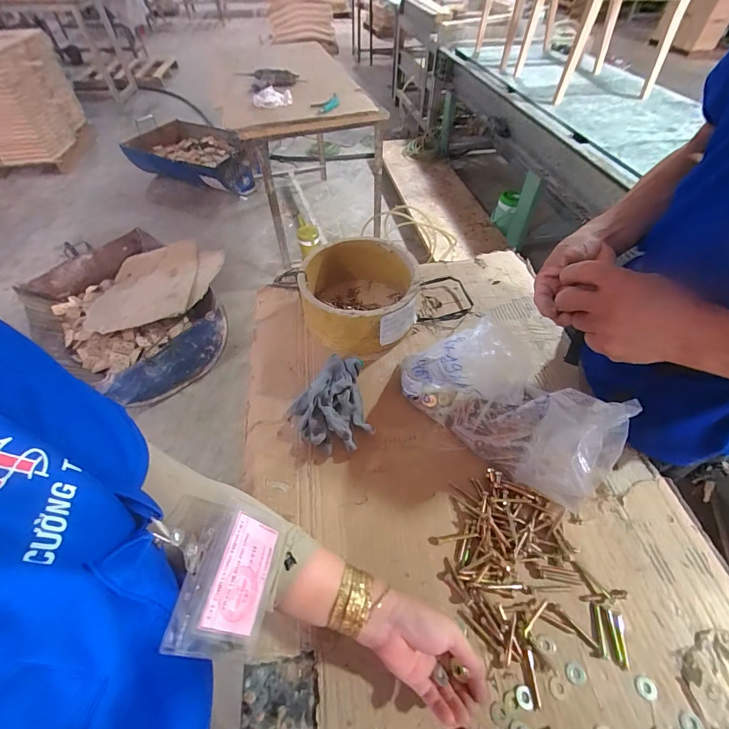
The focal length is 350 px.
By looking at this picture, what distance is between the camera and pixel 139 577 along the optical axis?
20.2 cm

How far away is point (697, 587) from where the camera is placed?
1.402 feet

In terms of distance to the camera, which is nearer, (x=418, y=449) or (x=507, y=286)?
(x=418, y=449)

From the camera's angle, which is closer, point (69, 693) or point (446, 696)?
point (69, 693)

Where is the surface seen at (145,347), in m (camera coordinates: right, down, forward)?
(-1.000, -0.078, 1.605)

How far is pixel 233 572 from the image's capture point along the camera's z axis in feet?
0.89

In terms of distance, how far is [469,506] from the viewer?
47.9cm

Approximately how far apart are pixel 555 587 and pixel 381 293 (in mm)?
578

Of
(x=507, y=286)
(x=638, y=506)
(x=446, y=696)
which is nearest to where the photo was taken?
(x=446, y=696)

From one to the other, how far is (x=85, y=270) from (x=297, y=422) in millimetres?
2058

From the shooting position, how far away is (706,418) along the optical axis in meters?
0.43

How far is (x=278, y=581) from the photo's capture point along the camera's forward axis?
0.31m

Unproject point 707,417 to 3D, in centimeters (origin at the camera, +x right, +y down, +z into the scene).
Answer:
(41.6, 6.5, 42.7)

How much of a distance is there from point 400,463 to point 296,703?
0.952ft

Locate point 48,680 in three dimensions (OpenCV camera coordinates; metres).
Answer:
(-0.140, 0.140, 0.155)

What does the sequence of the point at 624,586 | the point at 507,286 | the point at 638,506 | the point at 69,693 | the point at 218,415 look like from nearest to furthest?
the point at 69,693, the point at 624,586, the point at 638,506, the point at 507,286, the point at 218,415

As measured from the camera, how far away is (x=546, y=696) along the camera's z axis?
1.209ft

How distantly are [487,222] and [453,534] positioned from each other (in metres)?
2.45

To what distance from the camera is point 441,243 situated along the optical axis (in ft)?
7.20

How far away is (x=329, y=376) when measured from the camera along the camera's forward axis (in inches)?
23.02

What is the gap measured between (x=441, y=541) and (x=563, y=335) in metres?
0.47

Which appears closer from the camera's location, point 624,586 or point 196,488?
point 196,488

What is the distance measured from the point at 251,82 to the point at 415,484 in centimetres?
209.4
